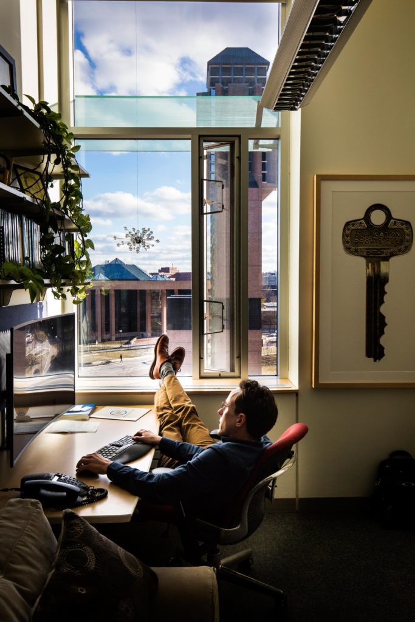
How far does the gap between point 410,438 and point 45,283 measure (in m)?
2.37

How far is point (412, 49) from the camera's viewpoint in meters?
2.71

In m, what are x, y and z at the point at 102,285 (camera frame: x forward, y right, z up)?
(3.07, -0.71, 0.17)

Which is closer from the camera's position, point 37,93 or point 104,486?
point 104,486

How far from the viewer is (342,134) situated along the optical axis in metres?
2.74

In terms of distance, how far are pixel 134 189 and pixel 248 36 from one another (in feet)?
4.11

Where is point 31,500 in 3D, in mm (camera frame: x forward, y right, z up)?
(1200, -466, -503)

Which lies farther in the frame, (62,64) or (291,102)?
(62,64)

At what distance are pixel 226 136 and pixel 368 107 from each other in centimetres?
90

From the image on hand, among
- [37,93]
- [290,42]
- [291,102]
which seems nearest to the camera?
[290,42]

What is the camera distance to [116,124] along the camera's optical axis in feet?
9.77

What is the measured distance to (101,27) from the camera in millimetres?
2934

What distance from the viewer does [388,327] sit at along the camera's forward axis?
2793mm

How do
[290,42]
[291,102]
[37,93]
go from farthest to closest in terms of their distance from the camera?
[37,93] → [291,102] → [290,42]

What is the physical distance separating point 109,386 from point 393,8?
2.91 meters

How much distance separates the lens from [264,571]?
222 centimetres

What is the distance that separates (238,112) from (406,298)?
63.9 inches

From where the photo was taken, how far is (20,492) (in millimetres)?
1522

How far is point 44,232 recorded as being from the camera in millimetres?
2016

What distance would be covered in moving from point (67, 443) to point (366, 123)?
8.07 ft

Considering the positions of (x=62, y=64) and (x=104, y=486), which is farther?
(x=62, y=64)

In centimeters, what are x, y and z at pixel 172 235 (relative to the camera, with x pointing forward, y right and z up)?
(306, -24, 51)

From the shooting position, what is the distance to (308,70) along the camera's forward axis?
175cm
